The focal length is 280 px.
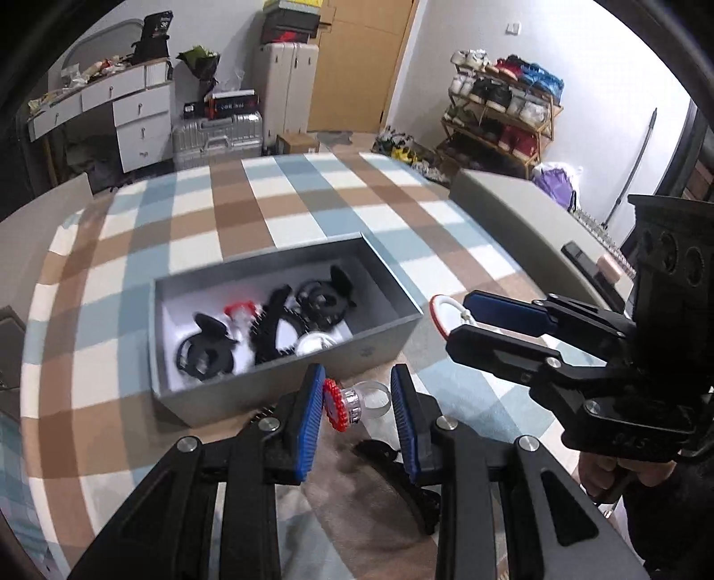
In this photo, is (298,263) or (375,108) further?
(375,108)

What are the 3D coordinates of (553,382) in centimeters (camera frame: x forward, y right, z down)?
(8.5, 7.7, 3.0)

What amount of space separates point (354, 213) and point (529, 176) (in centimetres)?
132.7

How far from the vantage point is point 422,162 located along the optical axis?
1.645 metres

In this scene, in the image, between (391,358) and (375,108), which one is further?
(375,108)

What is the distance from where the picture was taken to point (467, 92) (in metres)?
1.092

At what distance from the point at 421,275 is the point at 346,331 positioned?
0.126m

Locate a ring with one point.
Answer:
(352, 402)

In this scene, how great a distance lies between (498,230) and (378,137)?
187.4cm

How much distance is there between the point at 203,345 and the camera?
17.5 cm

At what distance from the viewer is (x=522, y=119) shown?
0.938m

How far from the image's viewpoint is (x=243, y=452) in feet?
0.208

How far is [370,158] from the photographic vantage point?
54.0cm

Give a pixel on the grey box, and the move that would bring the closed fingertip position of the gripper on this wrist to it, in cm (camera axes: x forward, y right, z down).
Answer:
(286, 380), offset (3.6, -4.5, 1.3)

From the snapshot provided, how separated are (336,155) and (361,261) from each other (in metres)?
0.388

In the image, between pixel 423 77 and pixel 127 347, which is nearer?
pixel 127 347

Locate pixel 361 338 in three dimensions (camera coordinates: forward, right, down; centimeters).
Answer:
(17.0, 0.3, 2.1)

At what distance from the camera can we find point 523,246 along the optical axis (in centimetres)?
40.6

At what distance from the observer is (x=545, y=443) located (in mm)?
200
